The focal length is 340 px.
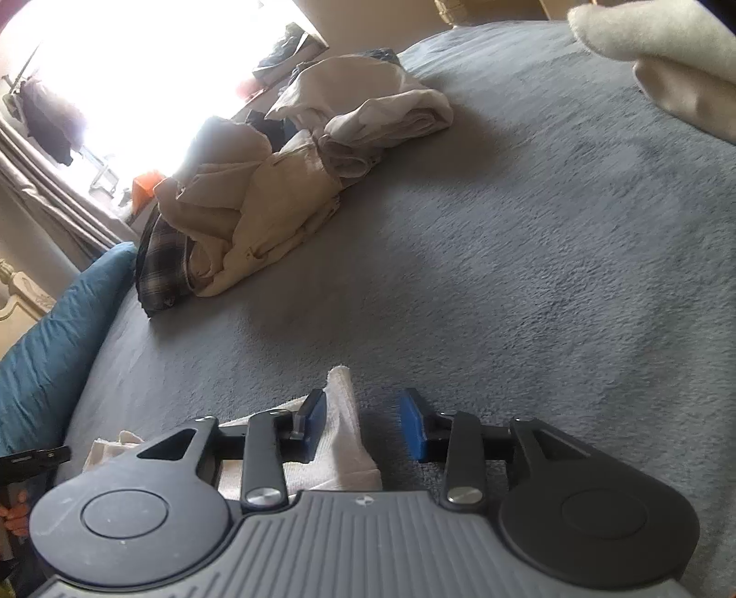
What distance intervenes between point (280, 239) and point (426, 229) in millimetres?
157

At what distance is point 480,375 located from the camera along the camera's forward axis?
14.9 centimetres

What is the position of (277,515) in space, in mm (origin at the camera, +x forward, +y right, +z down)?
(49, -14, 33)

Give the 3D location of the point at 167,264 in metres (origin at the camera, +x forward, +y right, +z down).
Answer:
(0.411, -0.267, -0.071)

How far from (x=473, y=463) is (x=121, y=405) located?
0.517m

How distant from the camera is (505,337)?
0.152 meters

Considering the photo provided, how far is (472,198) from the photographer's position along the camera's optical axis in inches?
8.72

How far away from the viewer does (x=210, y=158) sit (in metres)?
0.297

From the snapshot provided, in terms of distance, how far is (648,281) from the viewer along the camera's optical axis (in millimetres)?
118

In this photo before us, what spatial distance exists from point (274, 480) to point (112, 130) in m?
2.802

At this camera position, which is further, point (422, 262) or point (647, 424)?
point (422, 262)

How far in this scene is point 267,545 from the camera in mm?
42

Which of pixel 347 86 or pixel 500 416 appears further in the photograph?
pixel 347 86

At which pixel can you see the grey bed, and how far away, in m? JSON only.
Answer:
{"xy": [529, 257], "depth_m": 0.168}

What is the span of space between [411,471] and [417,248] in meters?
0.143

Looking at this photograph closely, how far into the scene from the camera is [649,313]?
112 millimetres

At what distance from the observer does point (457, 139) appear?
280 millimetres
